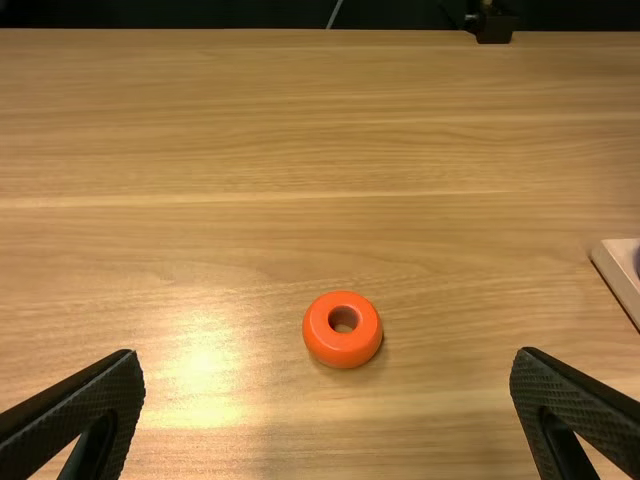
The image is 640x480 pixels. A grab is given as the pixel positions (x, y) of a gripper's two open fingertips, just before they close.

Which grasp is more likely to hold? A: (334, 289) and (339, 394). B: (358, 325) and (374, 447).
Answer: A

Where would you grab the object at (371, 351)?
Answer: [[284, 328], [397, 344]]

